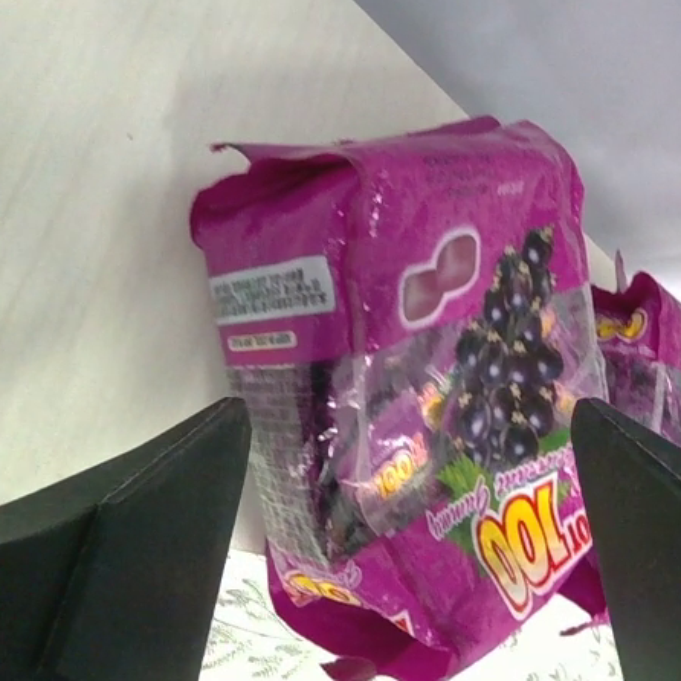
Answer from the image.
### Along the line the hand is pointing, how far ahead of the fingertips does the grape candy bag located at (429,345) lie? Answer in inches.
1.3

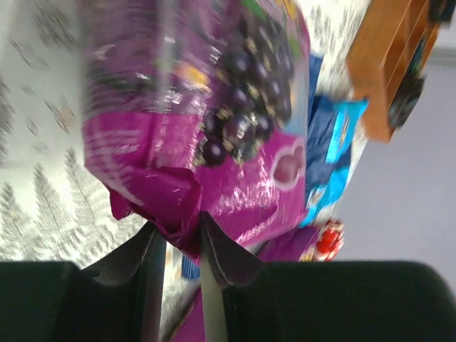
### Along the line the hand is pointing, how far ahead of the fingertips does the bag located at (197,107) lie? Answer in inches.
0.8

